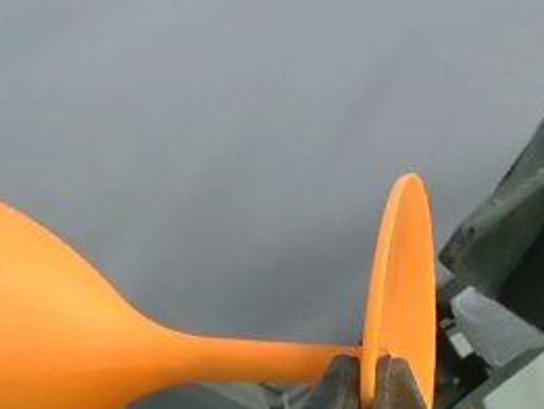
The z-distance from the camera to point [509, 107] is 65.8cm.
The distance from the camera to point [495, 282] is 27.2cm.
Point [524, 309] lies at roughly 28.0cm from the camera.
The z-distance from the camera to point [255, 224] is 74.4cm.
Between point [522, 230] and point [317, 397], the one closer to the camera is point [317, 397].
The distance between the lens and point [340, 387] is 12.3cm.
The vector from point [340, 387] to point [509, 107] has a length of 57.6cm.
